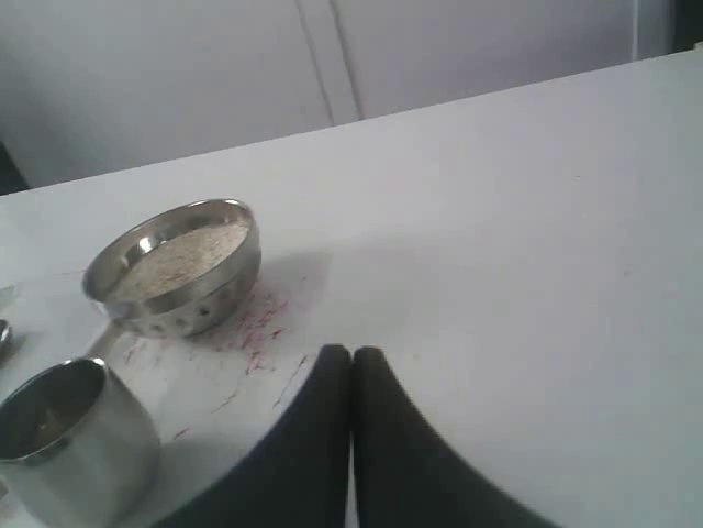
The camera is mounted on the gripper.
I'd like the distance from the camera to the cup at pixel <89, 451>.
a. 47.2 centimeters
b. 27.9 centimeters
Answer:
b
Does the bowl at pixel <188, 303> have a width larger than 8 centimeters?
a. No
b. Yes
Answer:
b
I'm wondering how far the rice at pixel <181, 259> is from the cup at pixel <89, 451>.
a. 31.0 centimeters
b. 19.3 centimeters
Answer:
b
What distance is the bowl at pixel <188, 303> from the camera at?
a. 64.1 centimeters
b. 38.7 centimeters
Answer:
b
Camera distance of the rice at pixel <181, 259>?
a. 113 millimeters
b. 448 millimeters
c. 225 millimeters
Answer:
b
